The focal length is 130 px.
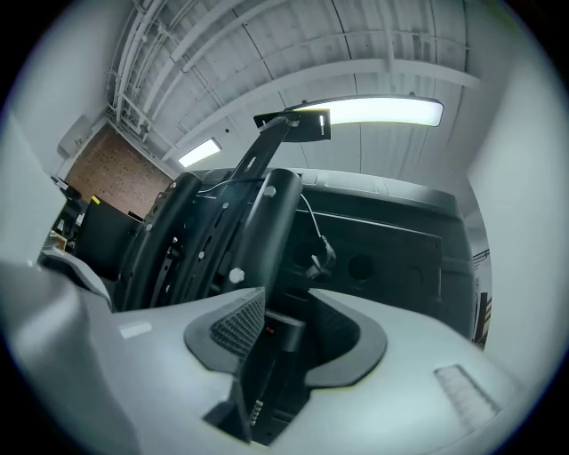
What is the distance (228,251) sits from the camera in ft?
0.591

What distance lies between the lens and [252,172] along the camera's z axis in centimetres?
23.5

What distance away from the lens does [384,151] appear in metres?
1.186

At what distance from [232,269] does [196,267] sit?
10.4cm

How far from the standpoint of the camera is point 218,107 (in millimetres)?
1218

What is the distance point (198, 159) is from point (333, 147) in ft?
6.349

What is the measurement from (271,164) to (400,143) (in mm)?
1738

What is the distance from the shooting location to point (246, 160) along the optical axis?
0.258 metres

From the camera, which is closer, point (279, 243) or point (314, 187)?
point (279, 243)

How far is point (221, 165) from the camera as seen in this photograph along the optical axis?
233.7 cm

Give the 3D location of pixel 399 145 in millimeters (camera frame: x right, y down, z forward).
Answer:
(1196, -836, 1041)

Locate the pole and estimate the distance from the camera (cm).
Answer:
(267, 231), 12.5 cm

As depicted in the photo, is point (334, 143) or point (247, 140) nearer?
point (334, 143)

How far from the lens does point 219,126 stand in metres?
1.500

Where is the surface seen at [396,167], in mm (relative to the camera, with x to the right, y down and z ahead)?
(1331, -685, 1274)

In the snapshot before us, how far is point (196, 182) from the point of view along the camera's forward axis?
0.231 meters

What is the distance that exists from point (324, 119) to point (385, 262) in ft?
1.338

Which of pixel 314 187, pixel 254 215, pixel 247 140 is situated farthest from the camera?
pixel 247 140

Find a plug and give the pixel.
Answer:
(331, 254)
